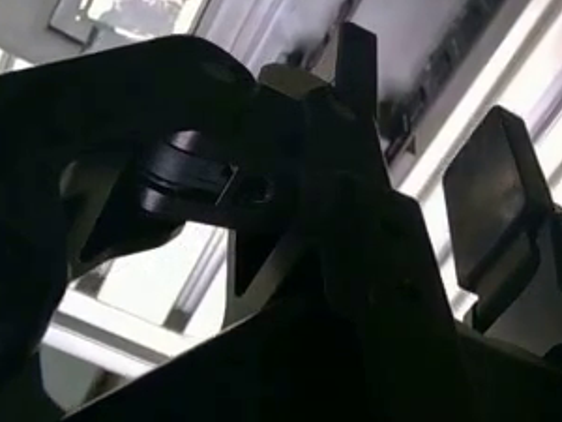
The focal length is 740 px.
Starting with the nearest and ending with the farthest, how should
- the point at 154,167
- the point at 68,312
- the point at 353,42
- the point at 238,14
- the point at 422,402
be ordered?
the point at 422,402, the point at 154,167, the point at 353,42, the point at 238,14, the point at 68,312

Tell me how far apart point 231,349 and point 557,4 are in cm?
19.9

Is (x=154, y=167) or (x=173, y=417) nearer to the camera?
(x=173, y=417)

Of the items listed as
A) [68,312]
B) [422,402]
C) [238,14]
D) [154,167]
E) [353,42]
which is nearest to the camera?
[422,402]

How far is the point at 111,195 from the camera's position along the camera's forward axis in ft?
0.316

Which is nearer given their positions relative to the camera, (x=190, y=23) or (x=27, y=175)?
(x=27, y=175)

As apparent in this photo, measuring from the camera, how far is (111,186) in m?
0.094

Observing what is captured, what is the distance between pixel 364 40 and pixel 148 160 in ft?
0.187

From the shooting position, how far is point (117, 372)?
352 mm

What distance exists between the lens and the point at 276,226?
0.107 m

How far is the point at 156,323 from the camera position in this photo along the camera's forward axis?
0.337 meters

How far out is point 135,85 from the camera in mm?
99

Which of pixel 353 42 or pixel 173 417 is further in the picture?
pixel 353 42

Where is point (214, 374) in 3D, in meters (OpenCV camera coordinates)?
(-0.006, 0.016, 0.075)

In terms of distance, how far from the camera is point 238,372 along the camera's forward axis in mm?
76

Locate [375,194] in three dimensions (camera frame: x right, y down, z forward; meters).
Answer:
(0.012, -0.002, 0.094)

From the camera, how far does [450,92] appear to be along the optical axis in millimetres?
248

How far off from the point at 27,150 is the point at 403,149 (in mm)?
171

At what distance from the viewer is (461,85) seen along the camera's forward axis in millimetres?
247

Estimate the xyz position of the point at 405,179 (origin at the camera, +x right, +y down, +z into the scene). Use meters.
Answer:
(0.047, -0.012, 0.274)

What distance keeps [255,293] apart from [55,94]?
0.035 meters

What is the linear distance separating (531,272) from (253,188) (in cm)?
4.6
